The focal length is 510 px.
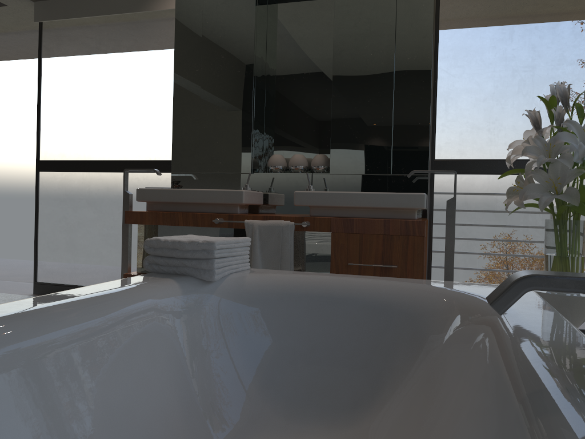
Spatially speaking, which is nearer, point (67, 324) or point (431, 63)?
point (67, 324)

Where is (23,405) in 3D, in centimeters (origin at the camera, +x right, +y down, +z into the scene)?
(-54, 38, 102)

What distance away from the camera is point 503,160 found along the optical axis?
9.94ft

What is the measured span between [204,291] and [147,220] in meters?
1.55

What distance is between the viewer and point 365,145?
3.22 meters

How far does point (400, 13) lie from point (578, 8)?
6569mm

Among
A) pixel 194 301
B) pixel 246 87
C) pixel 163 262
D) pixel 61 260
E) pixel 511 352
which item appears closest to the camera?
pixel 511 352

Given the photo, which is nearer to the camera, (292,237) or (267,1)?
(292,237)

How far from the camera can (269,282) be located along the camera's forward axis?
6.12 feet

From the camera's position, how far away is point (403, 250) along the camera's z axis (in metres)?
2.72

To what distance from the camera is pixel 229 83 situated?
3.49 metres

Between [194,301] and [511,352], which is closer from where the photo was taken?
[511,352]

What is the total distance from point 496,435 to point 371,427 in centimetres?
80

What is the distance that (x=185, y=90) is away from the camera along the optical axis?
361 centimetres

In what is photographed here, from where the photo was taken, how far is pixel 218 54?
351 cm

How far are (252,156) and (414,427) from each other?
2.36 meters

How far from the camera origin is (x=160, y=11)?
8728 mm

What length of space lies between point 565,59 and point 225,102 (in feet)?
12.7

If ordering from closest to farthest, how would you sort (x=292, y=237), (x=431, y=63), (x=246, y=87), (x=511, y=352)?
(x=511, y=352) < (x=292, y=237) < (x=431, y=63) < (x=246, y=87)

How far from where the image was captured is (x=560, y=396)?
0.72m

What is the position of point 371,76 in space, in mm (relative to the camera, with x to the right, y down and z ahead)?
(502, -875, 3212)

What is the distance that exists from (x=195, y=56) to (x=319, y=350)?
2.54 m

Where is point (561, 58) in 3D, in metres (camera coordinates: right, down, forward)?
(2.84, -1.64, 5.35)
